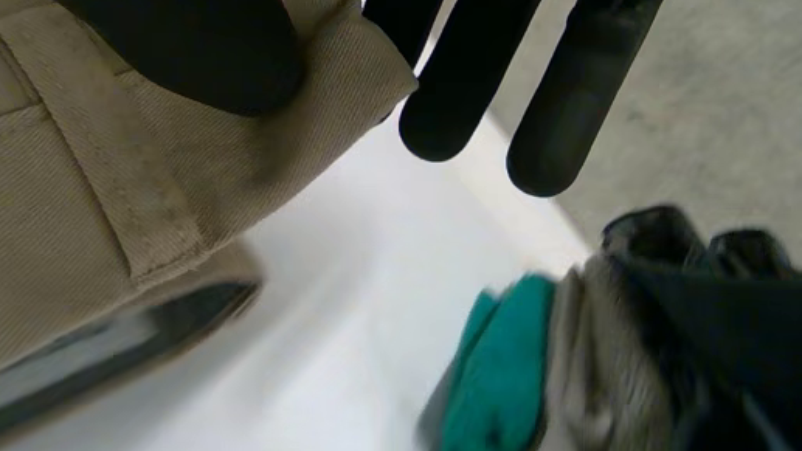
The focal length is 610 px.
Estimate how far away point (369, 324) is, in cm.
26.8
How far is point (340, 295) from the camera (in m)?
0.265
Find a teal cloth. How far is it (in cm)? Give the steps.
Pixel: (497, 378)
Opposite edges: (446, 412), (539, 416)
Size in pixels = √((539 - 446)² + (416 - 412)²) = 93 px
Actual size ≈ 3.5 cm
Distance = focal length · actual size / size in pixels = 610 · 3.5 / 93 = 23.0 cm
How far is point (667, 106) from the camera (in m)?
0.537
